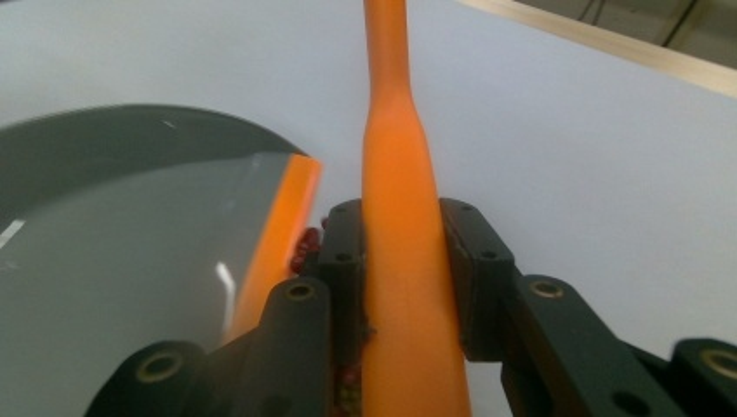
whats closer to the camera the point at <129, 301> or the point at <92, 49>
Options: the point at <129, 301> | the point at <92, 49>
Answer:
the point at <129, 301>
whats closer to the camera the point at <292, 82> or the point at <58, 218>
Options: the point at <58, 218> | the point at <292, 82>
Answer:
the point at <58, 218>
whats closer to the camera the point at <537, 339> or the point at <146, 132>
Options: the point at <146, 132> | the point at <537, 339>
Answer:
the point at <537, 339>
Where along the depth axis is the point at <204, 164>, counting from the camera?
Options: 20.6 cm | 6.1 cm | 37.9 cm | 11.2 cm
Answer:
20.6 cm
